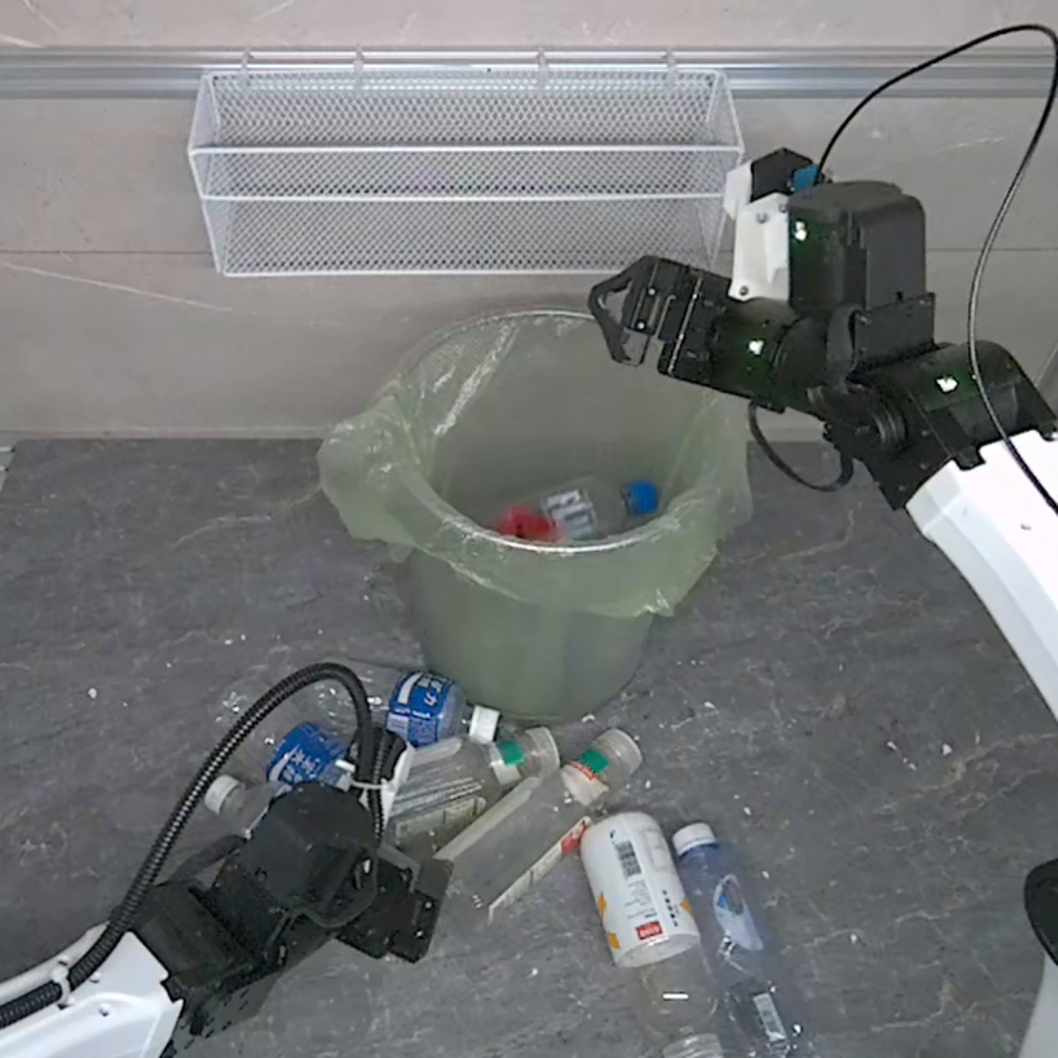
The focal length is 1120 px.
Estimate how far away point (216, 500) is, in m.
1.18
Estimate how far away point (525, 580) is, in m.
0.82
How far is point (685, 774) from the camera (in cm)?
98.0
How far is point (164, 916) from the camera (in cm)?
61.8
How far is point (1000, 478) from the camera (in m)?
0.52
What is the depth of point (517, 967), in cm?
87.3
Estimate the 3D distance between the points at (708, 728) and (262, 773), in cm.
39.6
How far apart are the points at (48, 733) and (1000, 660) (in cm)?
88.0
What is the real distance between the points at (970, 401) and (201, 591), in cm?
75.7
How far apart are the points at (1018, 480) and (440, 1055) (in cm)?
58.4
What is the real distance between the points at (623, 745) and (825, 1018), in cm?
25.4
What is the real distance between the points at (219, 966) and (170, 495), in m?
0.66
